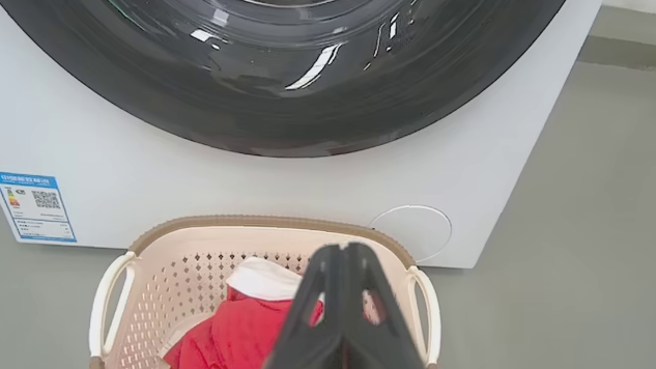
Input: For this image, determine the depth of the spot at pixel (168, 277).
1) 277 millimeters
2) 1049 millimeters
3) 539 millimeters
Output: 3) 539 millimeters
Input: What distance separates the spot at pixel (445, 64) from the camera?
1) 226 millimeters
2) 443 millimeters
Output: 2) 443 millimeters
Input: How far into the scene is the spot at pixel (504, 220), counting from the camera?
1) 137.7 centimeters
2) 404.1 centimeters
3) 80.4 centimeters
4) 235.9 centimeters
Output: 3) 80.4 centimeters
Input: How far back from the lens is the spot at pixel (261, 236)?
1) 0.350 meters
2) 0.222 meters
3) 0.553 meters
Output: 3) 0.553 meters
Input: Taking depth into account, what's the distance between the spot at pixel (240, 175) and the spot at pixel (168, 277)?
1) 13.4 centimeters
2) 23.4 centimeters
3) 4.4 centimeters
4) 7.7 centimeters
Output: 1) 13.4 centimeters
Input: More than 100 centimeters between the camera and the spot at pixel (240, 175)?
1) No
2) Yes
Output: 1) No
